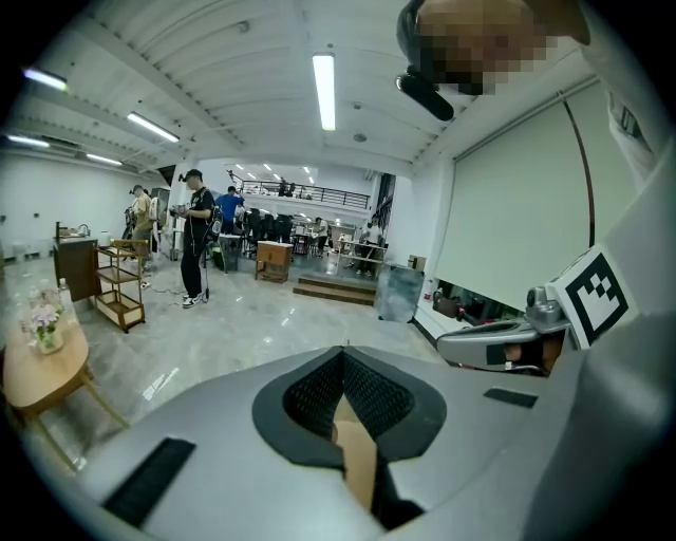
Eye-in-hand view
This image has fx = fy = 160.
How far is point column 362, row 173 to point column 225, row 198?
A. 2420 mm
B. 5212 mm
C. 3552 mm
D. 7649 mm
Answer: C
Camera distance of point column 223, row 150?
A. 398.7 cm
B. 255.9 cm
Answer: B
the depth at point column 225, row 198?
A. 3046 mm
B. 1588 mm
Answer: A
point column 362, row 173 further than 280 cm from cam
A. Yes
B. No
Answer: A
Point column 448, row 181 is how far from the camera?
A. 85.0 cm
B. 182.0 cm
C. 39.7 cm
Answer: B
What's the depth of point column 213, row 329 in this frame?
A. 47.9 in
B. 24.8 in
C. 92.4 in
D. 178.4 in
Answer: A
